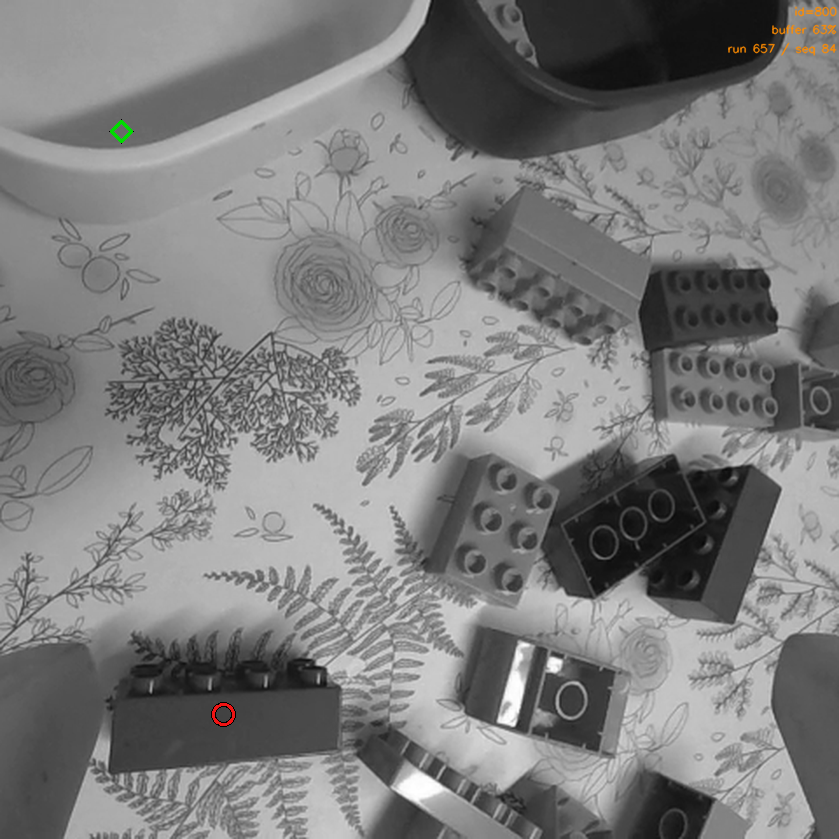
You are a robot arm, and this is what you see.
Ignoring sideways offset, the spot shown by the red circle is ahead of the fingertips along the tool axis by 7 cm.
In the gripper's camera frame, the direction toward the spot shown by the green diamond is up.
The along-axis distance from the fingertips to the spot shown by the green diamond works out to 19 cm.
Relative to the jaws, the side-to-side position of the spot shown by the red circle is 6 cm to the left.
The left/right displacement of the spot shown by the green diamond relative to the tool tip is 11 cm to the left.
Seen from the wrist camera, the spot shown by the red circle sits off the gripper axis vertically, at 9 cm down.
